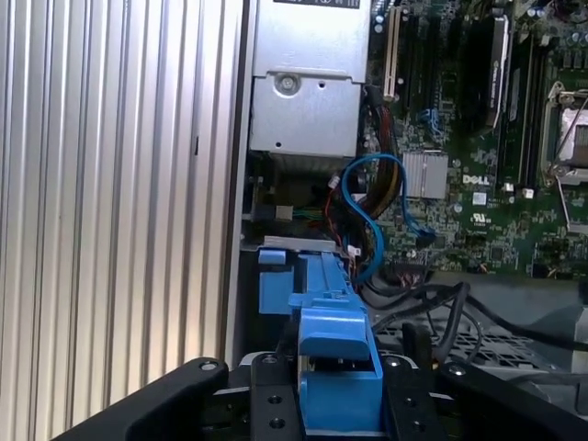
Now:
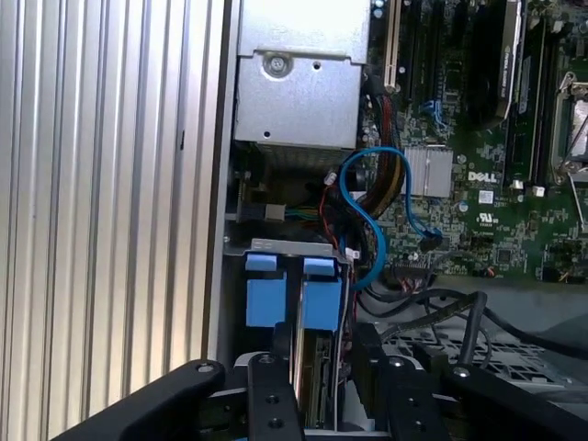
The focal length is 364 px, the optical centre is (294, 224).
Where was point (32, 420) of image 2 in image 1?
[58, 404]
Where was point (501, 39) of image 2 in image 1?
[490, 54]
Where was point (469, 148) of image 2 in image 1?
[463, 153]
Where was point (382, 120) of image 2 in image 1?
[381, 130]
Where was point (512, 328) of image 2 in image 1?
[502, 321]
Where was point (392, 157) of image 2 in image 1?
[390, 163]
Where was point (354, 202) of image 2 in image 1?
[355, 204]
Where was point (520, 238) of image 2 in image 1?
[511, 237]
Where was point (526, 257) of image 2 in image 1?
[518, 255]
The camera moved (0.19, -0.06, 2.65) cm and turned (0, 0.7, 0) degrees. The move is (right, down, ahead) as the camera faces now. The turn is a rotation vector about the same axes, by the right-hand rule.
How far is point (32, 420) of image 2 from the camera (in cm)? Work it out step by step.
Same point in image 1: (58, 404)
Lens distortion: small
With the camera's turn undone = (58, 404) rotated by (0, -0.7, 0) degrees = (52, 405)
Parallax in x = 52 - 32 = 20 px
Pixels from centre = 52 - 294 = -242 px
Depth = (focal length * move right - pixels from centre * move ahead) / parallax = (364 * 0.19 - (-242) * 2.65) / 20 = (69.16 - (-641.3)) / 20 = 710.46 / 20 = 35.5 cm
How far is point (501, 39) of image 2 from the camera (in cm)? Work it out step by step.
Same point in image 1: (490, 54)
Lens distortion: small
With the camera's turn undone = (490, 54) rotated by (0, -0.7, 0) degrees = (484, 55)
Parallax in x = 484 - 501 = -17 px
Pixels from centre = 484 - 294 = 190 px
Depth = (focal length * move right - pixels from centre * move ahead) / parallax = (364 * 0.19 - 190 * 2.65) / (-17) = (69.16 - 503.5) / (-17) = -434.34 / (-17) = 25.5 cm
